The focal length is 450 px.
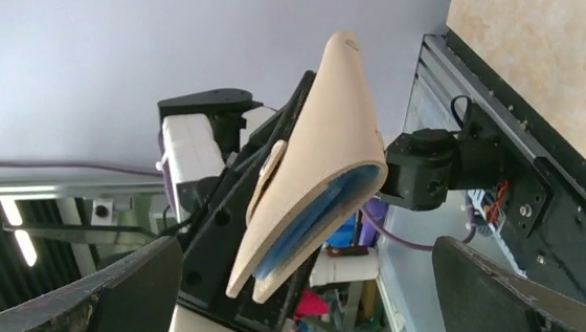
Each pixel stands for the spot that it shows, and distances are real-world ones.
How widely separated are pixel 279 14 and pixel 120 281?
0.670 m

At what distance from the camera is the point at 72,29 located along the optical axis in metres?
0.702

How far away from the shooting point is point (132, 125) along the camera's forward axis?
80.4 centimetres

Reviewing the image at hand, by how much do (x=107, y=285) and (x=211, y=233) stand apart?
0.120 metres

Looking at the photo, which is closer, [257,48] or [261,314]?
[261,314]

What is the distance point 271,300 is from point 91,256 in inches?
191.58

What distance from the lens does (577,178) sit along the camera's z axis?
1.385 feet

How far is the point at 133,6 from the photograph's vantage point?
69.0 cm

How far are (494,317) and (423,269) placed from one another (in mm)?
743

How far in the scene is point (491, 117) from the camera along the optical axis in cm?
55.2

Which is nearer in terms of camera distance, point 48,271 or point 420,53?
point 420,53

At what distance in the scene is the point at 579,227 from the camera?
411 millimetres

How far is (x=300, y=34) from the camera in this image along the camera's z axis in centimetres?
73.8

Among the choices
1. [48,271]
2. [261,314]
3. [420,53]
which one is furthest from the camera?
[48,271]

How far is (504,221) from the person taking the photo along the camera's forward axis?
53.0cm

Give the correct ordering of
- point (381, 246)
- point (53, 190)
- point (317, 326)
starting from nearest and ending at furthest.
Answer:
point (53, 190) < point (381, 246) < point (317, 326)

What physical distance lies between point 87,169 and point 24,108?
14.4cm

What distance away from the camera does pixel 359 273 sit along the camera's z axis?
106.4 cm

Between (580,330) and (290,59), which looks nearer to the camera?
(580,330)

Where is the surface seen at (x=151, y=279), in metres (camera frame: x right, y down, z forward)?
(-0.037, 0.029, 0.119)

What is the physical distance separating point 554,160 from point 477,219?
6.37 inches

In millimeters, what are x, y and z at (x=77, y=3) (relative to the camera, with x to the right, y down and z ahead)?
(-312, -236, 680)

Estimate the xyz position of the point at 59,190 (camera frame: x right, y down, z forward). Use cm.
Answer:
(-42.7, 4.5, 84.9)
